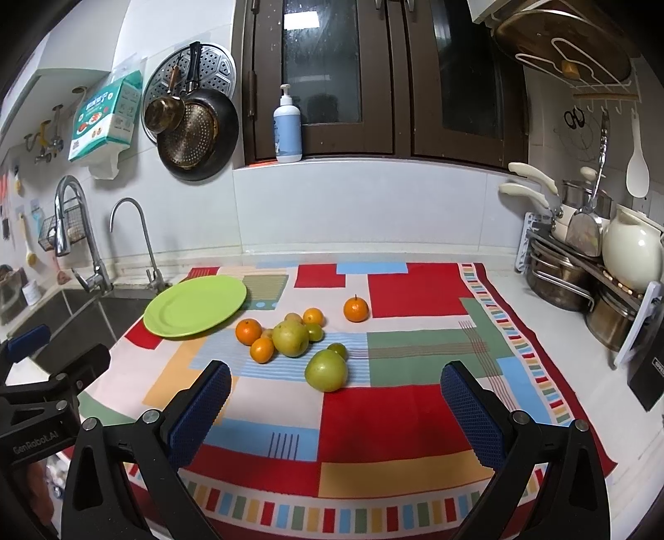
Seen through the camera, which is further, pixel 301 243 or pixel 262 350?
pixel 301 243

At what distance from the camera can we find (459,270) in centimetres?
54.0

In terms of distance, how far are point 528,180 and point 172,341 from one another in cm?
87.8

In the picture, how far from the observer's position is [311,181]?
0.519 meters

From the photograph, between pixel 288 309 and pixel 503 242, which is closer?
pixel 288 309

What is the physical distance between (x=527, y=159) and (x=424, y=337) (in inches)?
23.90

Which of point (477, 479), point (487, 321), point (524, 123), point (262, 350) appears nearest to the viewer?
point (477, 479)

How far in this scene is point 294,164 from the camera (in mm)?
502

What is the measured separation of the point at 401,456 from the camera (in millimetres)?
205

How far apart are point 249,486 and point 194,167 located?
589 millimetres

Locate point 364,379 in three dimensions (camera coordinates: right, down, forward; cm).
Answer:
(3.6, 11.7, 30.2)

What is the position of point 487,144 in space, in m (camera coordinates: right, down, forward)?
(0.390, -0.364, 0.502)

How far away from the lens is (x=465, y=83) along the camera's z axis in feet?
1.421

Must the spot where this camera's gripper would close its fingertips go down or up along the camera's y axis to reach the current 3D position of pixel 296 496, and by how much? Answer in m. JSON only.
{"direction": "down", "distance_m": 0.152}

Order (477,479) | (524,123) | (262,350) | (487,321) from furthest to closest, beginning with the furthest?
(524,123) > (487,321) > (262,350) > (477,479)

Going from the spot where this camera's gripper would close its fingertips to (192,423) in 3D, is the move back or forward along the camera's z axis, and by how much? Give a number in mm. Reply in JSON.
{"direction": "back", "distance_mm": 61}

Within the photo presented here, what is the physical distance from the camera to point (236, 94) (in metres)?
0.423

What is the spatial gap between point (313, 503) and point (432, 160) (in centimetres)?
67.1

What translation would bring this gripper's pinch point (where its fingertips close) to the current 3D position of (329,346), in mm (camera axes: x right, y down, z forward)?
(-9, 43, 200)

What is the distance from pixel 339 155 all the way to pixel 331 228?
17.9 cm

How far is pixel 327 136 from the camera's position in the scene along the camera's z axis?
1.740 feet

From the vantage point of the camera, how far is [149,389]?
26.5cm

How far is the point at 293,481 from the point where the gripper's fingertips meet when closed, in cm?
16.0

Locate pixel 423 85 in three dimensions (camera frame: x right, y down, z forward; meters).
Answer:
(0.209, -0.479, 0.447)

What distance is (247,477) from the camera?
184mm

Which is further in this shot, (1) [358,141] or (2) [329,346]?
(1) [358,141]

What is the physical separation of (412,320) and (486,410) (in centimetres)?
35.1
